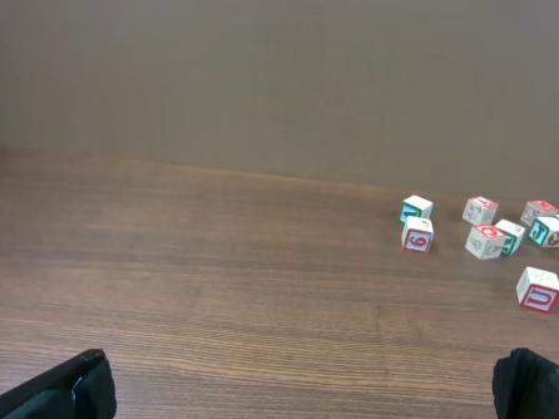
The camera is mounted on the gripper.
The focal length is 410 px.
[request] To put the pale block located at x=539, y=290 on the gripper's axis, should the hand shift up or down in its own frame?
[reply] Shift down.
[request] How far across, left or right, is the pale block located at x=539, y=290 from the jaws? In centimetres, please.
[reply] 22 centimetres to the right or so.
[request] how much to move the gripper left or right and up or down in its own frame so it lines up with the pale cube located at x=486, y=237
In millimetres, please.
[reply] Go 202 millimetres to the right and 145 millimetres down.
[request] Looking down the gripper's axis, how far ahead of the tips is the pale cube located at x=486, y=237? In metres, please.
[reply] Looks like 0.35 metres.
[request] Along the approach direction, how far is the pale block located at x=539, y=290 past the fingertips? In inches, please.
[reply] About 10 inches, forward only.
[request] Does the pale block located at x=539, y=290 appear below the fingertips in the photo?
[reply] No.
